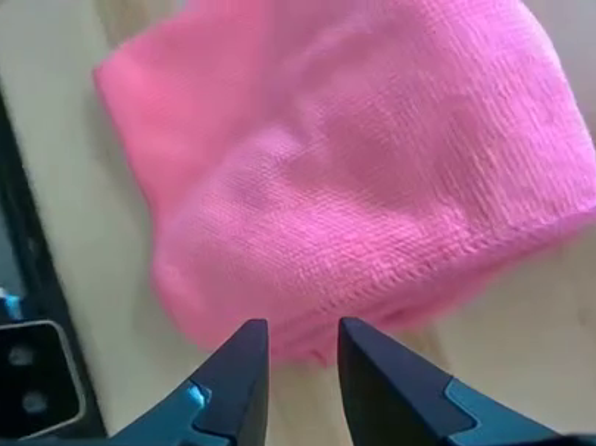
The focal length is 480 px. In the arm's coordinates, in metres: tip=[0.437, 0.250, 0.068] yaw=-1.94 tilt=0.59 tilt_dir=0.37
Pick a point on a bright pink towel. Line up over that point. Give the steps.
Bright pink towel: pixel (359, 175)
Where the gripper would land: (377, 325)
Offset right in the picture ≈ 0.003 m
Offset up in the picture ≈ 0.046 m
Picture right, in the arm's axes = (cos(yaw), sin(yaw)) = (cos(-1.94), sin(-1.94)) = (-0.361, -0.933)
Picture up, in the arm's axes = (-sin(yaw), cos(yaw)) = (0.933, -0.361)
Move = offset right × picture right + offset up × picture up = 0.003 × (-0.361, -0.933) + 0.046 × (0.933, -0.361) = (0.042, -0.019) m
Target = tip + move = (0.437, 0.250) + (0.042, -0.019) = (0.479, 0.231) m
Distance to move = √(0.042² + (-0.019)²) = 0.046 m
Lined up already (within 0.02 m)? 0.046 ≥ 0.02, so no
